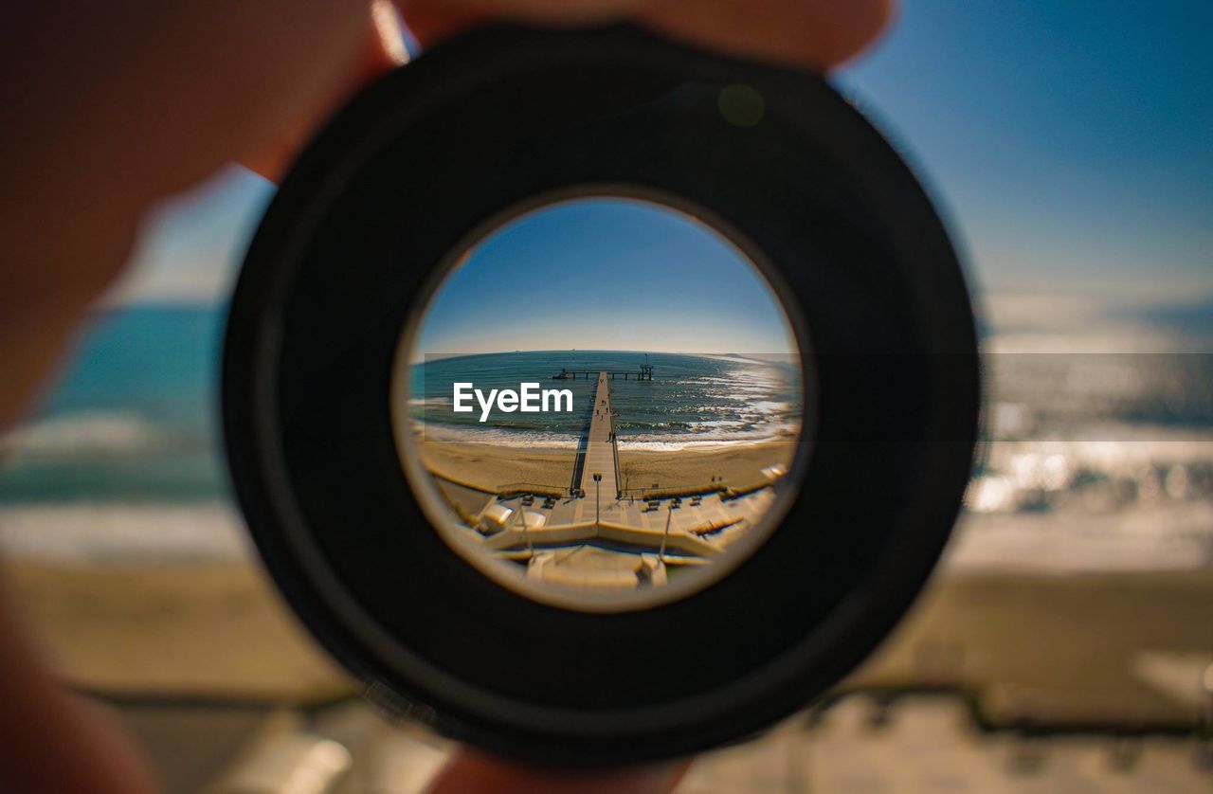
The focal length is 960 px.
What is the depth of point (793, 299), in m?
0.089
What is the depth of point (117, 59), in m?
0.092
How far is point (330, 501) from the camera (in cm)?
8.6
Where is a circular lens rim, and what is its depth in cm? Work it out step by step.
Pixel: (478, 702)
Edge pixels: (247, 260), (914, 586)
Span in the image = √((914 - 247)² + (586 - 260)²) = 742 px
Actual span ≈ 6.1 cm
Depth = focal length · actual span / span in the image = 960 · 6.1 / 742 = 7.9 cm
